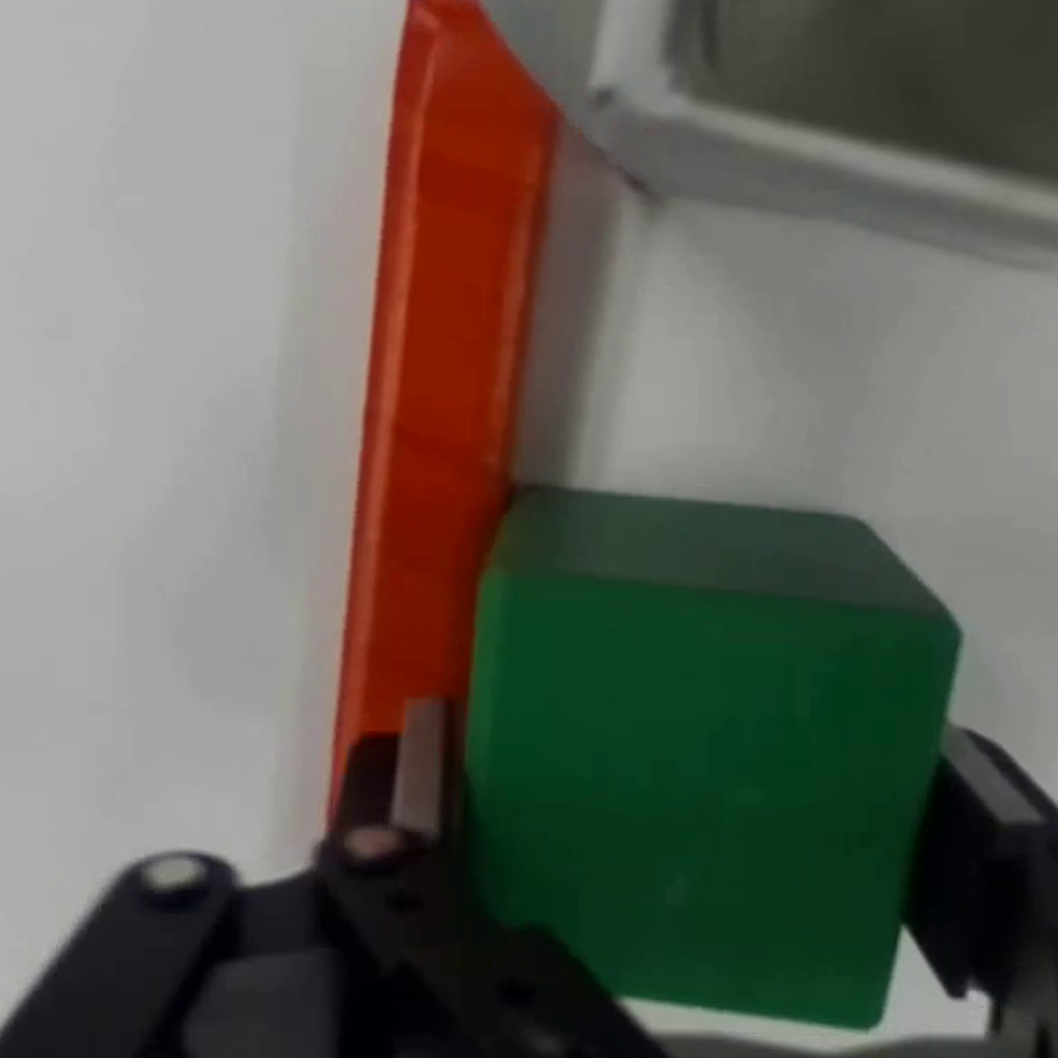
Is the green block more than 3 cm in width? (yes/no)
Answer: yes
